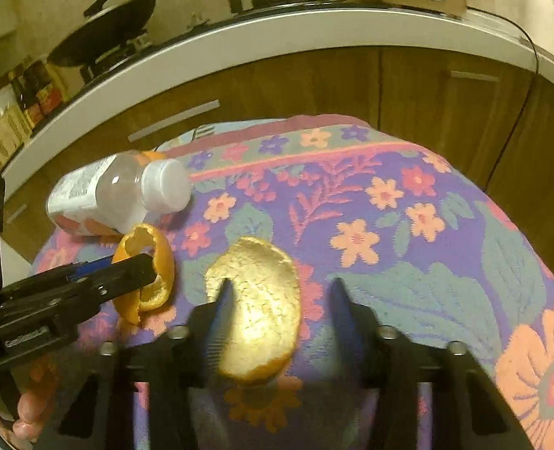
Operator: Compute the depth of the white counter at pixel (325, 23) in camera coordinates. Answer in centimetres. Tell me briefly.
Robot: The white counter at pixel (325, 23) appears at a camera distance of 21.6 cm.
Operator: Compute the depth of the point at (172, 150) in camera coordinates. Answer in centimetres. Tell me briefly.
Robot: The point at (172, 150) appears at a camera distance of 26.8 cm.
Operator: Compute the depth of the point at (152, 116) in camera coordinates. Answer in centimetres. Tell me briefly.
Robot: The point at (152, 116) appears at a camera distance of 28.3 cm.
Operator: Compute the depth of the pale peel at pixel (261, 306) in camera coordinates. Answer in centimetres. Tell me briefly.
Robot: The pale peel at pixel (261, 306) appears at a camera distance of 11.5 cm.
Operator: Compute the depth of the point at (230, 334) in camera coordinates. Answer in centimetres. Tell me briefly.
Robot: The point at (230, 334) appears at a camera distance of 10.8 cm.
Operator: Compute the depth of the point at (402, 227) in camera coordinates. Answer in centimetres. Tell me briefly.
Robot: The point at (402, 227) appears at a camera distance of 13.7 cm.
